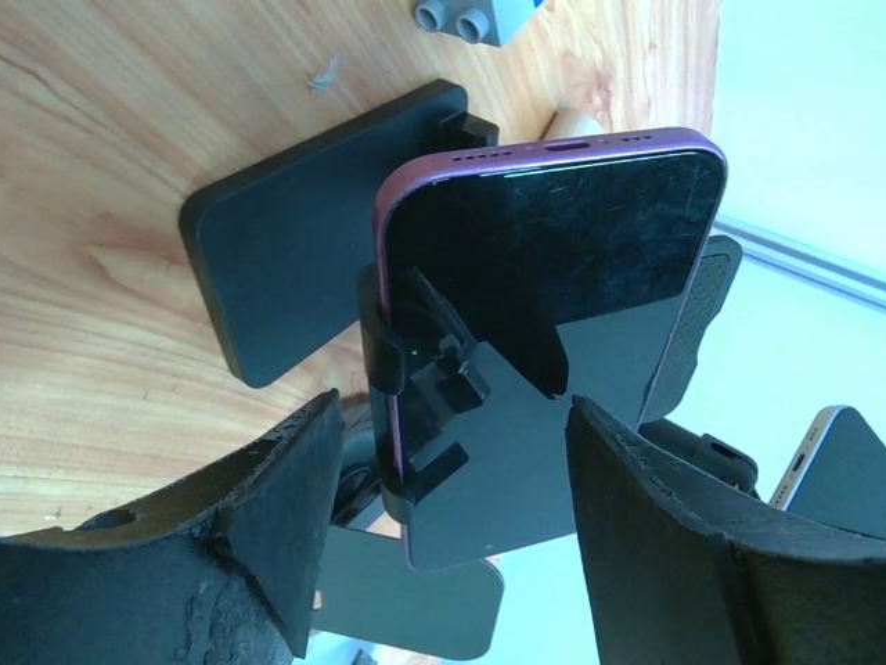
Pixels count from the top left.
How far does the arm still need to advance before the fingertips are even with the phone at pixel column 850, row 488? Tell me briefly.

About 1.6 cm.

Exercise: find the lateral displacement from the fingertips to the phone at pixel column 850, row 488. Tell me briefly.

Estimate: 14.8 cm to the right.

